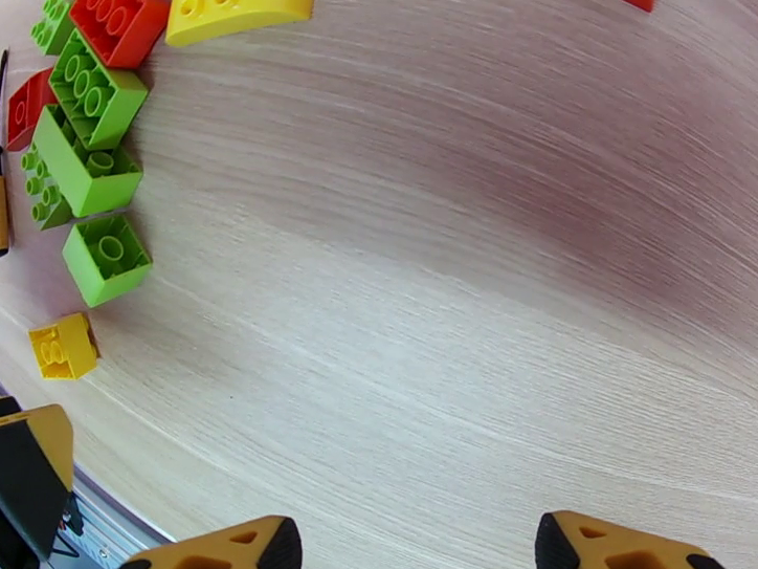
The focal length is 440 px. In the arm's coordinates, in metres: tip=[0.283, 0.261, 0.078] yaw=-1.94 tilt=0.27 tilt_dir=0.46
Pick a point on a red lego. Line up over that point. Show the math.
Red lego: at (119, 21)
Going straight down, the gripper lands at: (457, 398)
Error right in the picture ≈ -0.135 m
Error up in the picture ≈ 0.160 m
Picture right, in the arm's axes = (cos(yaw), sin(yaw)) = (cos(-1.94), sin(-1.94)) = (-0.361, -0.933)
Picture up, in the arm's axes = (-sin(yaw), cos(yaw)) = (0.933, -0.361)
Move = error right × picture right + error up × picture up = -0.135 × (-0.361, -0.933) + 0.160 × (0.933, -0.361) = (0.198, 0.068) m
Target = tip + move = (0.283, 0.261) + (0.198, 0.068) = (0.481, 0.329) m
Distance to move = √(0.198² + 0.068²) = 0.209 m
Lined up before moving (within 0.02 m)? 0.209 ≥ 0.02, so no
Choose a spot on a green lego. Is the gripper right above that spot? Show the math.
Green lego: at (108, 262)
Going straight down, the gripper lands at: (457, 398)
Error right in the picture ≈ -0.142 m
Error up in the picture ≈ 0.054 m
Picture right, in the arm's axes = (cos(yaw), sin(yaw)) = (cos(-1.94), sin(-1.94)) = (-0.361, -0.933)
Picture up, in the arm's axes = (-sin(yaw), cos(yaw)) = (0.933, -0.361)
Move = error right × picture right + error up × picture up = -0.142 × (-0.361, -0.933) + 0.054 × (0.933, -0.361) = (0.102, 0.113) m
Target = tip + move = (0.283, 0.261) + (0.102, 0.113) = (0.385, 0.374) m
Distance to move = √(0.102² + 0.113²) = 0.152 m
Lined up (within 0.02 m)? 0.152 ≥ 0.02, so no
